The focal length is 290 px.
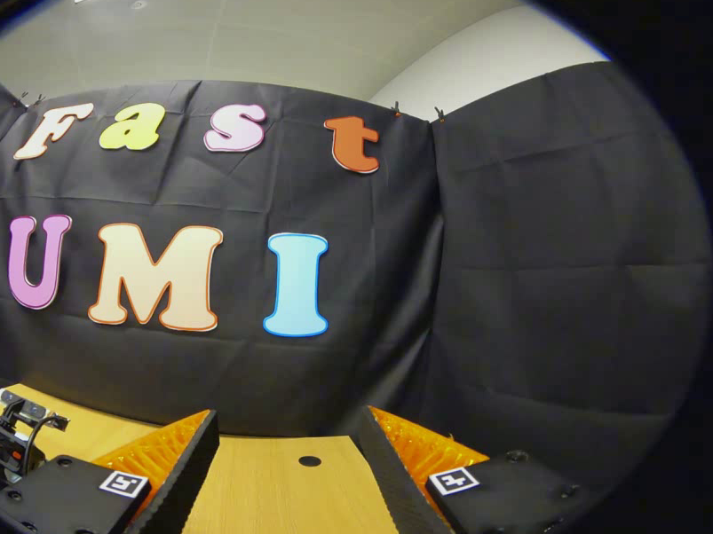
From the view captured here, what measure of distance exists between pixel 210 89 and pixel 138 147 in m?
0.376

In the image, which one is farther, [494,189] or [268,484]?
[494,189]

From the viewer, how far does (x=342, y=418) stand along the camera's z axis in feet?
2.466

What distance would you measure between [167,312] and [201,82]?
940mm

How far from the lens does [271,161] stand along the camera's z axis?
774 millimetres

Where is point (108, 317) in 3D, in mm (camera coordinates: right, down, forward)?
(-608, 135, 500)

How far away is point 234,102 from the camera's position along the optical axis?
0.761 metres

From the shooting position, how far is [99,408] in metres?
0.436

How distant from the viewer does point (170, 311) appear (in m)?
0.586

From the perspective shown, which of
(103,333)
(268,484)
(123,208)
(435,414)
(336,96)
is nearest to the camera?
(268,484)

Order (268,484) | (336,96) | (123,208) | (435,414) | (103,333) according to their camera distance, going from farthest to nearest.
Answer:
(336,96), (435,414), (123,208), (103,333), (268,484)

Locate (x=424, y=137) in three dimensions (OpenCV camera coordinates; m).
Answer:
(0.306, -0.592, 1.039)

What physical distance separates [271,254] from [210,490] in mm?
669

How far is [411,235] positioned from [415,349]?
41.7cm

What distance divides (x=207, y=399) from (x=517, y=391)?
2.674 feet

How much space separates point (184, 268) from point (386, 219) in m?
0.618

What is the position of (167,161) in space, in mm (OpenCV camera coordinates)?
(-520, -364, 638)

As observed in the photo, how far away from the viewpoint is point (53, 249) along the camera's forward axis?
42.4 centimetres

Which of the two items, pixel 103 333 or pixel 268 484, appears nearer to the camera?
pixel 268 484

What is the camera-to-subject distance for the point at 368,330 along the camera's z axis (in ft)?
2.671

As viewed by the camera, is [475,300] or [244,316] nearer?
[244,316]

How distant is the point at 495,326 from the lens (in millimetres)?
725

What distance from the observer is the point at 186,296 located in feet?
2.003
